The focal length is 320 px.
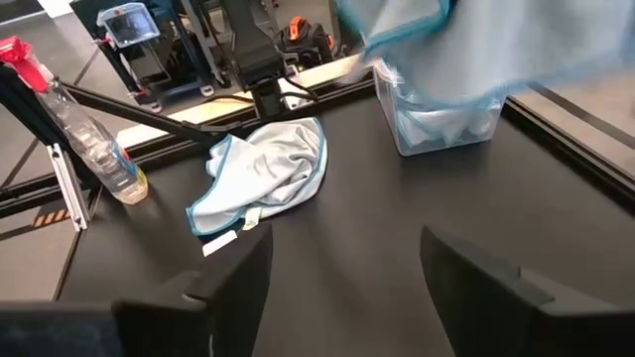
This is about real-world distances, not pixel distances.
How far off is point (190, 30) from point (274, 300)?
9.106ft

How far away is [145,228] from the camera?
506mm

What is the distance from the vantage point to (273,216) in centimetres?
47.2

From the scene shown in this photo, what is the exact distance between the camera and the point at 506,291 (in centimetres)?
6.4

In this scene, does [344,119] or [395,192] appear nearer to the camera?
[395,192]

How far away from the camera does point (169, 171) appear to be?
0.603 meters

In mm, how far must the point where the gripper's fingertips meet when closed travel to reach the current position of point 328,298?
283

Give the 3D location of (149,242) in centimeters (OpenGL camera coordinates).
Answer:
(-25.5, -9.4, -48.2)

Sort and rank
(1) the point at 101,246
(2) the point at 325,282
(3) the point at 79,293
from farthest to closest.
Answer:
(1) the point at 101,246 > (3) the point at 79,293 > (2) the point at 325,282

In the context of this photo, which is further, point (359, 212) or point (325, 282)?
point (359, 212)

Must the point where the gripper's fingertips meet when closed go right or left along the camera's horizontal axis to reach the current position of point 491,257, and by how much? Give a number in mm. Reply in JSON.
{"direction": "right", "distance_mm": 33}

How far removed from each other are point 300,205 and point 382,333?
21.2 centimetres

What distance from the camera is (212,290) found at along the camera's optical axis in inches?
2.42

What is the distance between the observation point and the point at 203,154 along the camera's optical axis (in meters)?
0.616

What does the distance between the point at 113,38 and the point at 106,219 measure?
2336mm

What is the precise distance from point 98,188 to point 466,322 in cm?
69.6

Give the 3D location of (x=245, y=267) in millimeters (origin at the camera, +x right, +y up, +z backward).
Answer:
(-17, -21, -76)

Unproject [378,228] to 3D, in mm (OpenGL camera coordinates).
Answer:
(80, -64, -421)

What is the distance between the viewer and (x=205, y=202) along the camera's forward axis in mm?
472

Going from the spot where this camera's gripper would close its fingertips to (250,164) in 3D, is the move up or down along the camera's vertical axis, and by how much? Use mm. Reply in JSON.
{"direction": "up", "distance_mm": 45}

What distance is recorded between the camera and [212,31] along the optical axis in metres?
2.745

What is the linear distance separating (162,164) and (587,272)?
662 millimetres

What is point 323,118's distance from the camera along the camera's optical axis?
2.060 ft

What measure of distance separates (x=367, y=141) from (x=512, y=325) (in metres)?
0.501

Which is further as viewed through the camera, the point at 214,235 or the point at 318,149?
the point at 318,149

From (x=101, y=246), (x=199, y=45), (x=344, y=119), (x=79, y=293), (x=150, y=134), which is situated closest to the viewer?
(x=79, y=293)

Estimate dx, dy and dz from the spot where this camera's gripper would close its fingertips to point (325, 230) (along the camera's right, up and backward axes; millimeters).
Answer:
(0, -50, -326)
